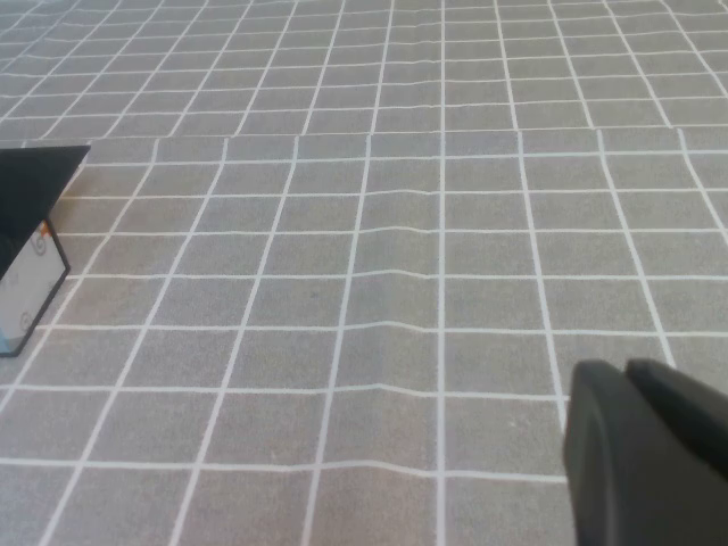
distance from the point at x=416, y=241 to the point at x=105, y=328 (cm)?

approximately 17 cm

is the point at x=313, y=187 more distant from the lens than the point at x=77, y=76

no

Where along the depth axis is the point at x=334, y=507, counting from the camera (cm)?

approximately 26 cm

At what distance from the camera does the point at x=416, y=241 appear (cm)?

approximately 38 cm

Range to the point at x=105, y=328 (cm)?

approximately 34 cm

